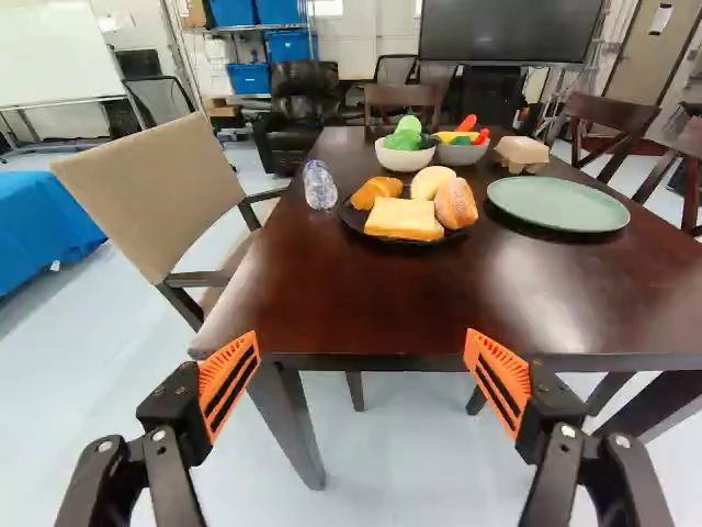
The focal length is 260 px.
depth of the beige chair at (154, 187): 59.9 centimeters
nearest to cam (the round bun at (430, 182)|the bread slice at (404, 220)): the bread slice
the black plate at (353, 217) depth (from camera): 49.4 centimeters
